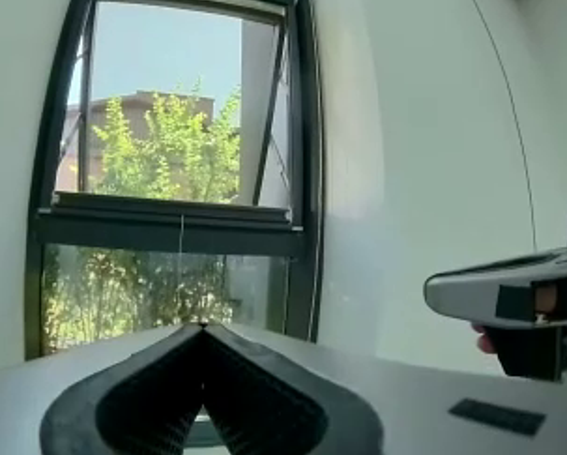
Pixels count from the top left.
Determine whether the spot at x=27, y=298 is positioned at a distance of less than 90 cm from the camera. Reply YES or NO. YES
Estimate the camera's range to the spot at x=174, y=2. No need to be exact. In this image, the depth of the spot at x=174, y=2 is roughly 72 cm.
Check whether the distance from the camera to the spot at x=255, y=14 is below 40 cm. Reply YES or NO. NO
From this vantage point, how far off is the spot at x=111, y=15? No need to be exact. The picture puts the spot at x=111, y=15 at a depth of 65 cm.
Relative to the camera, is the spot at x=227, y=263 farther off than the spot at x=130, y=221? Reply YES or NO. YES
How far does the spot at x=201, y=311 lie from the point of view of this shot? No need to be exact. Relative to the camera, the spot at x=201, y=311 sits at a depth of 83 cm.
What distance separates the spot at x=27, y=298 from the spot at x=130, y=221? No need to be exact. The estimated distance from the spot at x=130, y=221 to the spot at x=27, y=298 is 33 cm.
